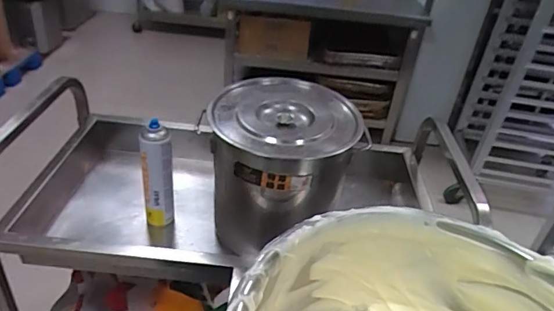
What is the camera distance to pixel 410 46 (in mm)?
2744

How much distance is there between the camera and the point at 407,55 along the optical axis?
2741 mm

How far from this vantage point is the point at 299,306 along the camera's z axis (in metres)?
0.55

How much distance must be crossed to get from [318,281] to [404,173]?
88.0 centimetres

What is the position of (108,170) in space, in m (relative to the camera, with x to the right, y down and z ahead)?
(-0.431, 0.038, 1.147)

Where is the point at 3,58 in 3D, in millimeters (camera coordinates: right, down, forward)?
(-1398, -495, 2290)

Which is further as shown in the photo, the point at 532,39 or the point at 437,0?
the point at 437,0

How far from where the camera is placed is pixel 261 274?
42.5cm

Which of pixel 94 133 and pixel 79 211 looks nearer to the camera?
pixel 79 211

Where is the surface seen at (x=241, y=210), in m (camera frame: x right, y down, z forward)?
(-0.077, 0.120, 0.977)

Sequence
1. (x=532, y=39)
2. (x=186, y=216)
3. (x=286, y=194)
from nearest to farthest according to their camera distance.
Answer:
(x=286, y=194) → (x=186, y=216) → (x=532, y=39)

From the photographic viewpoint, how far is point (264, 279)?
0.43 metres

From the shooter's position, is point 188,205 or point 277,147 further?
point 188,205

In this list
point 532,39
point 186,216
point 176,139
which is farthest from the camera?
point 532,39

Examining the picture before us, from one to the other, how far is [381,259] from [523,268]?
0.502ft

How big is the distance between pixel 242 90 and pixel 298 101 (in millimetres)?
130

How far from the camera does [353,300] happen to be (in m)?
0.59

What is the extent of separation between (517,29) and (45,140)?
2440 mm

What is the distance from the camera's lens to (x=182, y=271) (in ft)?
2.80

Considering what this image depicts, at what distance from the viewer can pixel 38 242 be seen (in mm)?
821

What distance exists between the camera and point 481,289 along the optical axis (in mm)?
528

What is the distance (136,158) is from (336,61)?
166.0 centimetres

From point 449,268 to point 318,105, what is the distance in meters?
0.53
